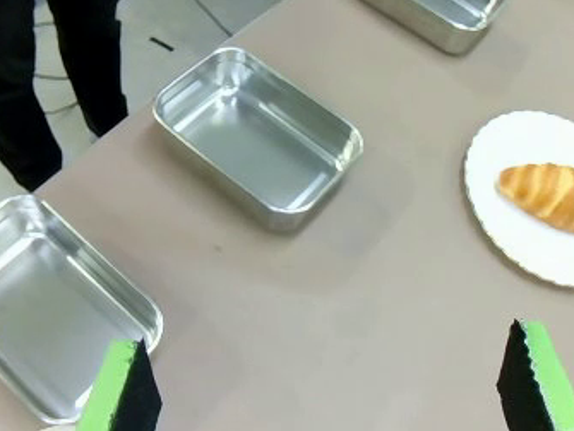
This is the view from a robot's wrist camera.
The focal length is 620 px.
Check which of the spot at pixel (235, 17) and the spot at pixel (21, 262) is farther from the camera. The spot at pixel (235, 17).
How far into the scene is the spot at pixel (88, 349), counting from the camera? 19.9 inches.
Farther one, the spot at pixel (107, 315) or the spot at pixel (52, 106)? The spot at pixel (52, 106).
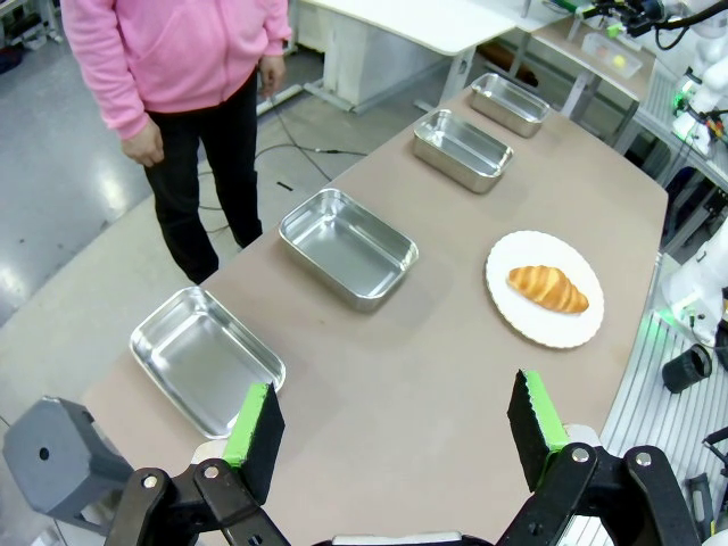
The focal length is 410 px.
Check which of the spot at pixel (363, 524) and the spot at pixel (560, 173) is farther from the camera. The spot at pixel (560, 173).
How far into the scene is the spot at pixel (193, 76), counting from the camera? 28.5 inches.
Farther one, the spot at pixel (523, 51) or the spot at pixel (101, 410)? The spot at pixel (523, 51).
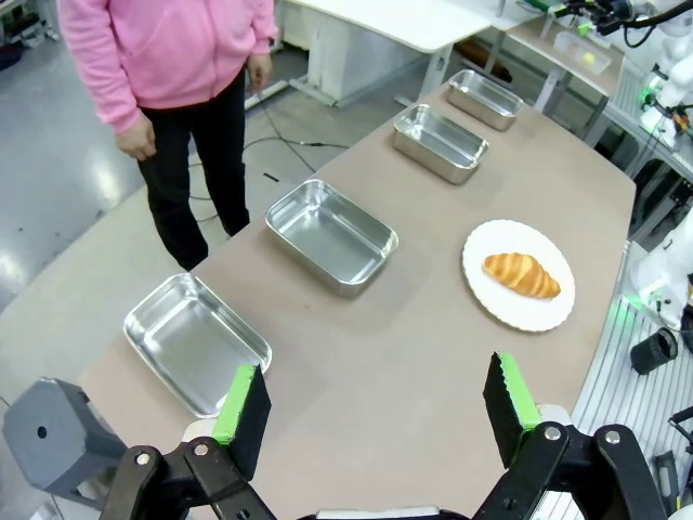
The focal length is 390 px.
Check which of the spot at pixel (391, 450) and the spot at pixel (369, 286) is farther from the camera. The spot at pixel (369, 286).
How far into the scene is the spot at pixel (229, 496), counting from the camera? 3.0 inches.
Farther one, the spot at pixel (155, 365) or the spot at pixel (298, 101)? The spot at pixel (298, 101).
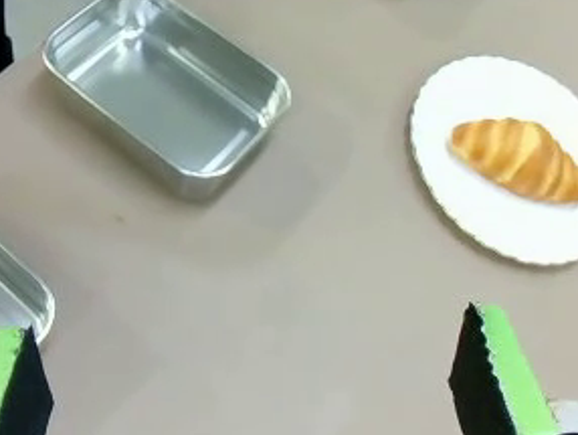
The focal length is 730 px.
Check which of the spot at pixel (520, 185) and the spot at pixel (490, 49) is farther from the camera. The spot at pixel (490, 49).
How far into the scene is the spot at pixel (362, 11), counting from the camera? 28.5 inches.
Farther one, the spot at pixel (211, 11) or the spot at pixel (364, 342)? The spot at pixel (211, 11).
